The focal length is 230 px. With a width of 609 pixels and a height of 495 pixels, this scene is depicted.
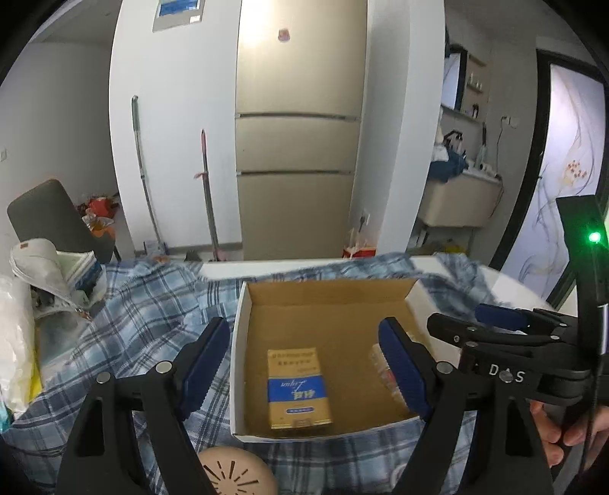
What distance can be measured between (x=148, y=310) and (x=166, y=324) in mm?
32

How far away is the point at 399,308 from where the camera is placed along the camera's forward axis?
318 mm

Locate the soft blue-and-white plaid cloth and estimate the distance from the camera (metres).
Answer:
[152, 305], 0.262 metres

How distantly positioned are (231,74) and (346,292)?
1.40 meters

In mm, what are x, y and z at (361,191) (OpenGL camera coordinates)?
(389, 447, -1515)

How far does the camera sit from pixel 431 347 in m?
0.26

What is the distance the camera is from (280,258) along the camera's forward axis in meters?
1.21

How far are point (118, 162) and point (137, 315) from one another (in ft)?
5.07

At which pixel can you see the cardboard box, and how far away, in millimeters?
(240, 343), 226 millimeters

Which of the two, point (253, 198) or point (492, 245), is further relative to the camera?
point (492, 245)

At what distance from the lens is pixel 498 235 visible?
1.50 meters

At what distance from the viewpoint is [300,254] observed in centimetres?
121.6

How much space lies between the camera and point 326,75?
2.391 ft

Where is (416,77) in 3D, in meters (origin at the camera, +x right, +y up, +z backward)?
(0.566, 0.903, -0.814)

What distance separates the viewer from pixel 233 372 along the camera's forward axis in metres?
0.18

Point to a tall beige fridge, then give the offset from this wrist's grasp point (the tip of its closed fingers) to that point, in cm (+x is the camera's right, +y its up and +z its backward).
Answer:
(297,152), offset (-2.9, 47.1, -78.2)

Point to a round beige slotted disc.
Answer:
(238, 474)

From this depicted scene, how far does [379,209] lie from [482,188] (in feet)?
2.69

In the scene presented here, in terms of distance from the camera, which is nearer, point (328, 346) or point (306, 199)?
point (328, 346)

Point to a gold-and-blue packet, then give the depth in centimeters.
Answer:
(298, 388), 19.8 centimeters

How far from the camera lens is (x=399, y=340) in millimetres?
89

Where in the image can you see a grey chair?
(50, 217)
